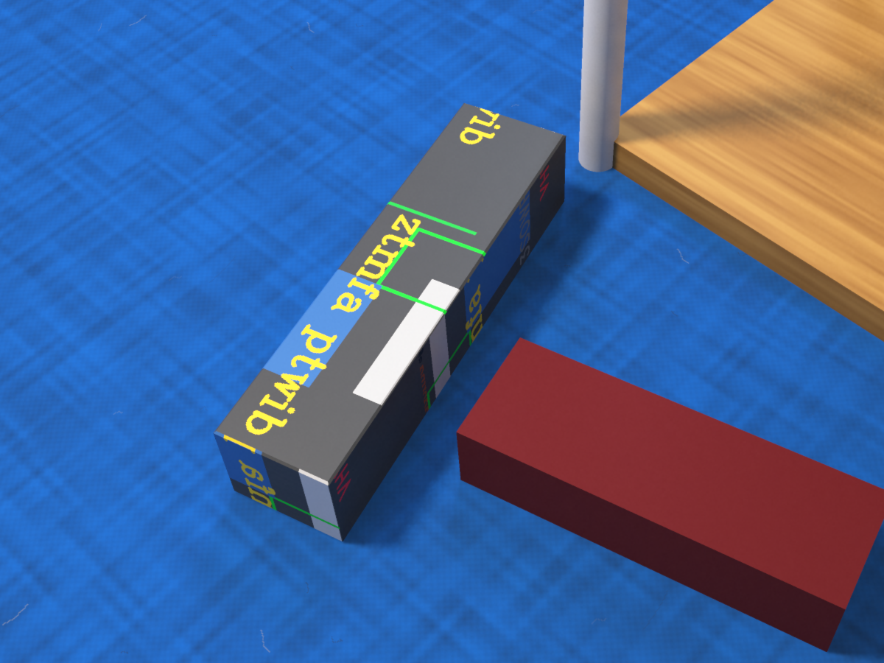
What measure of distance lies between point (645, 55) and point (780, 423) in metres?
0.20

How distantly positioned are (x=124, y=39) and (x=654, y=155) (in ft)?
0.86

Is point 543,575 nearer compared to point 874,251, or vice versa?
point 543,575

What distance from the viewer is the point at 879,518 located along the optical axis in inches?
15.39

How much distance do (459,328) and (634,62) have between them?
0.602 ft

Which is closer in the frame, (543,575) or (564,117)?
(543,575)

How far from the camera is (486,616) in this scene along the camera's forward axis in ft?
1.35

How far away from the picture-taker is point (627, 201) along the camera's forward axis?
521 mm

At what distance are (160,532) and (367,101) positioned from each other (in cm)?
22.5

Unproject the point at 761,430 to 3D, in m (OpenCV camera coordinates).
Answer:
(0.113, 0.035, 0.449)

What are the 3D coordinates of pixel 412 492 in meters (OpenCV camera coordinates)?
(-0.010, 0.056, 0.442)

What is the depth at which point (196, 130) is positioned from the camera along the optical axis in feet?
1.85

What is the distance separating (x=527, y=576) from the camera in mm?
419

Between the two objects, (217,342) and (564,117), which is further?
(564,117)

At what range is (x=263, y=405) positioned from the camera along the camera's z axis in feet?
1.38

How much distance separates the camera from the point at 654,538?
402 millimetres

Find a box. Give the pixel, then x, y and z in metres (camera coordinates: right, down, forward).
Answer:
[393, 322], at (-0.017, -0.003, 0.440)

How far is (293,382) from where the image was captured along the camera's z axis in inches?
16.79
